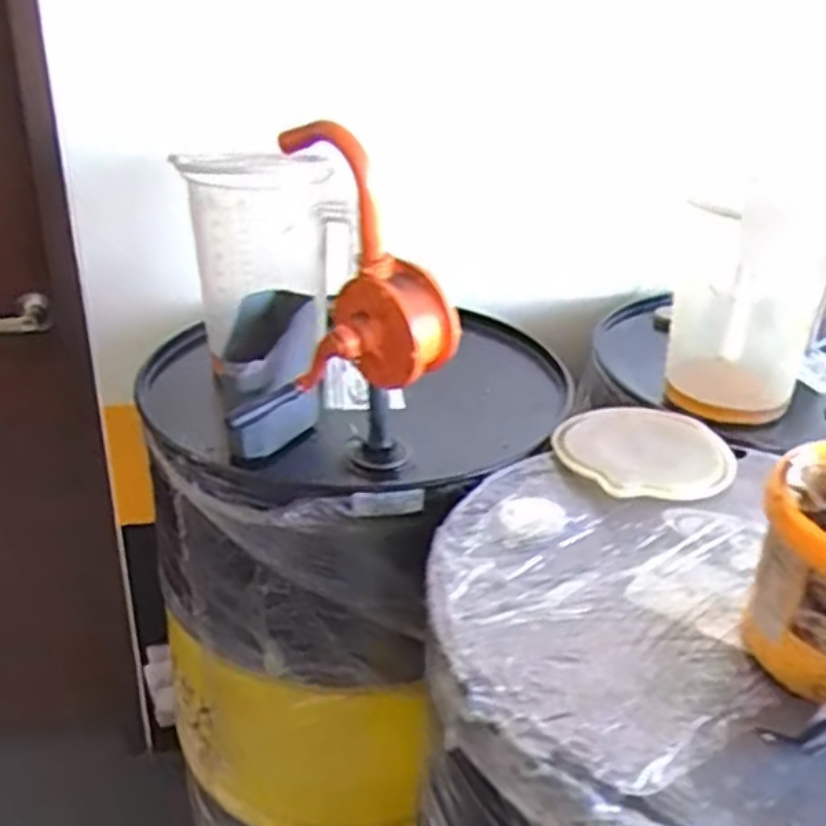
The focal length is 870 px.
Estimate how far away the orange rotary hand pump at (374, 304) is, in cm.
86.5
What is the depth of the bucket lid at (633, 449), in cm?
98.9
